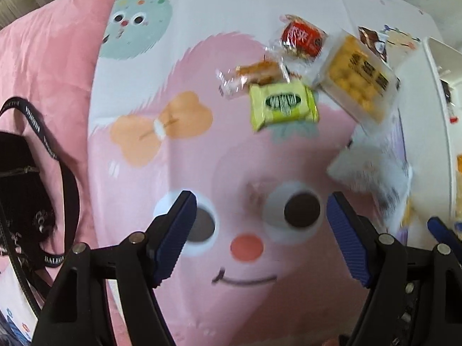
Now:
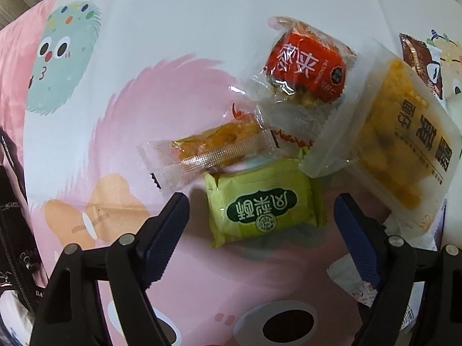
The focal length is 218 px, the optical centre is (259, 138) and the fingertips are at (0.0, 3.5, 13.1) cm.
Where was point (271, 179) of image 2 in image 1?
[287, 88]
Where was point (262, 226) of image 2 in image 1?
[284, 113]
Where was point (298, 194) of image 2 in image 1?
[301, 97]
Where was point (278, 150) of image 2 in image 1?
[289, 78]
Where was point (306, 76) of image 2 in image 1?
[302, 41]
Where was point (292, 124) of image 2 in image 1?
[295, 66]
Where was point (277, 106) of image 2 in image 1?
[287, 57]
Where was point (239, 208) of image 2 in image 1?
[271, 101]
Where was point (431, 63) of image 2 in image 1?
[378, 42]
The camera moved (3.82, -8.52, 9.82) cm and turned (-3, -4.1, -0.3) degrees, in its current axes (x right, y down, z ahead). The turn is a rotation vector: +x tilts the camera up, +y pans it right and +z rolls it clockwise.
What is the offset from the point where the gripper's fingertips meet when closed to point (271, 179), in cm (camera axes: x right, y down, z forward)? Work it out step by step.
In image 1: (287, 88)
Lens distortion: small
Corrected for the turn = (287, 88) rotated by (3, 4.1, 0.3) degrees = (304, 75)
Disparity in y = 75 - 179 = -104 px
Pixels from centre = 75 - 138 = -63 px
Depth = (focal length * move down - pixels from centre * move ahead) / disparity = (218 * (-8.52) - (-63) * 9.82) / (-104) = (-1857.36 - (-618.66)) / (-104) = -1238.7 / (-104) = 11.9 cm
Right of the camera = (x - centre x) * depth / focal length = (271 - 259) * 11.9 / 218 = 0.7 cm
Down from the camera = (y - centre y) * depth / focal length = (179 - 138) * 11.9 / 218 = 2.2 cm
From the fingertips = (right, down, depth) - fingertips = (0.7, 2.2, 11.9) - (0.0, 3.5, 13.1) = (0.7, -1.3, -1.2) cm
Is that point where the fingertips would close? maybe
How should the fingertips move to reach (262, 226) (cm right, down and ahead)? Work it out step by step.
In image 1: (284, 113)
Lens distortion: small
Corrected for the turn = (284, 113) rotated by (3, 4.1, 0.3) degrees = (300, 101)
Disparity in y = 101 - 226 = -125 px
Pixels from centre = 101 - 138 = -37 px
Depth = (focal length * move down - pixels from centre * move ahead) / disparity = (218 * (-8.52) - (-37) * 9.82) / (-125) = (-1857.36 - (-363.34)) / (-125) = -1494.02 / (-125) = 12.0 cm
Right of the camera ≈ 0.2 cm
Down from the camera ≈ 5.1 cm
From the fingertips = (right, down, depth) - fingertips = (0.2, 5.1, 12.0) - (0.0, 3.5, 13.1) = (0.2, 1.6, -1.1) cm
Is that point where the fingertips would close? maybe
